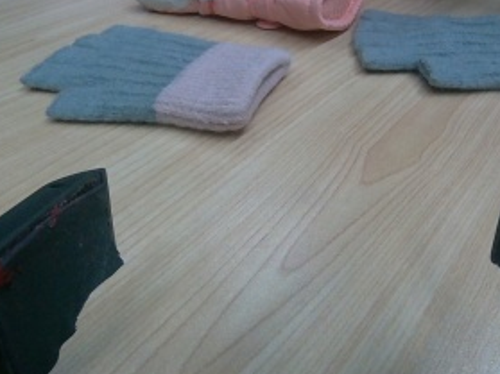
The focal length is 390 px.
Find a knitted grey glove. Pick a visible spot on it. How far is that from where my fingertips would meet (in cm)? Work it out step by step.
Where the fingertips would meet: at (300, 197), depth ≈ 11.4 cm
Knitted grey glove: at (133, 74), depth ≈ 23.7 cm
Ahead = object depth − fingertip depth = 23.7 − 11.4 = 12.3 cm
Right of the fingertips ≈ -9.1 cm
Down from the fingertips ≈ -6.7 cm
Distance = √(ahead² + right² + down²) = √(12.3² + (-9.1)² + (-6.7)²) = 16.7 cm
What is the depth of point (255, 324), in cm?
12.9
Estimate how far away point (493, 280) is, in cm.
13.9
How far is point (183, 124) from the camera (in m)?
0.209
